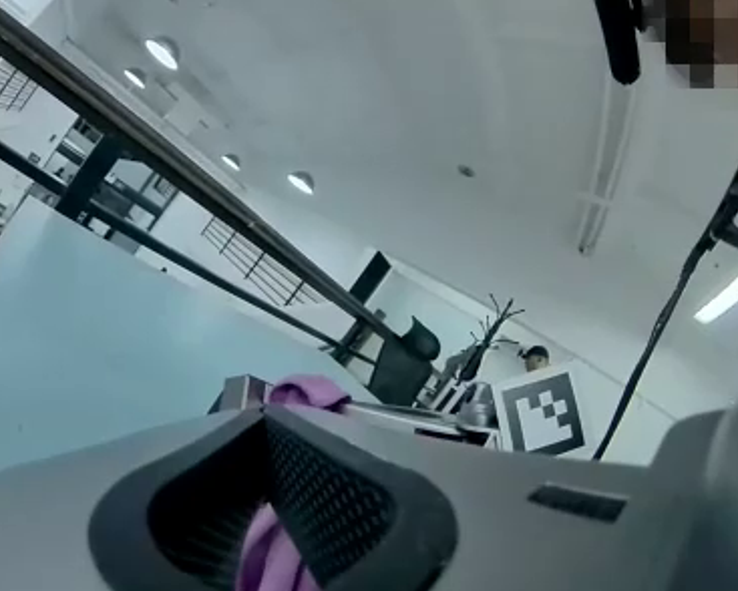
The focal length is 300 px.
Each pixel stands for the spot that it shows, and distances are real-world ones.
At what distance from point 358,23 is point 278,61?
135.3cm

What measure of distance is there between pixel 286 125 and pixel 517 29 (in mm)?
3559

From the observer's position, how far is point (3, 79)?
143.5cm

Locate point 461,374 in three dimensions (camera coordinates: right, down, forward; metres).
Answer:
(0.662, 0.560, 2.245)

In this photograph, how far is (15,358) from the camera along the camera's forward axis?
13.3cm

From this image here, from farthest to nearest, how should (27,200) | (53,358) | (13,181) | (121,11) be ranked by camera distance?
(13,181), (121,11), (27,200), (53,358)

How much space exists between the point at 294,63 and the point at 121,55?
11.718 feet

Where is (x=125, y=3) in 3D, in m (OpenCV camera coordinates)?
(-3.086, -4.159, 2.147)

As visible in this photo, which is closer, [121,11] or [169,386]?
[169,386]

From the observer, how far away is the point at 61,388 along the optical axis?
0.525ft

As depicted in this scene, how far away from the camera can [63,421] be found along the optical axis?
0.142 m

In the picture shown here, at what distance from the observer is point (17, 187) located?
284.3 cm

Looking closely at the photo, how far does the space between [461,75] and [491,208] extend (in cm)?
201.4

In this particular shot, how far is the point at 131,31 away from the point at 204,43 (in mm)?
1497

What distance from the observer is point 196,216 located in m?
6.158

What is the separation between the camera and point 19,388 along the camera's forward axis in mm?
122

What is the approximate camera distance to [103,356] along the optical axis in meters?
0.235

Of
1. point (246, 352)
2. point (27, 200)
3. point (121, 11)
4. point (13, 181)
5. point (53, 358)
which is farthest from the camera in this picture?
point (13, 181)

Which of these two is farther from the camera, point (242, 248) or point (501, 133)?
point (242, 248)

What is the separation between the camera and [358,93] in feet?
10.873

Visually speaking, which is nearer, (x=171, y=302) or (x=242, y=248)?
(x=171, y=302)

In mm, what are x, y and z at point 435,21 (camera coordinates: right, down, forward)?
(778, -2369, 2184)

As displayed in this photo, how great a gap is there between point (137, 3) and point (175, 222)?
4695 millimetres
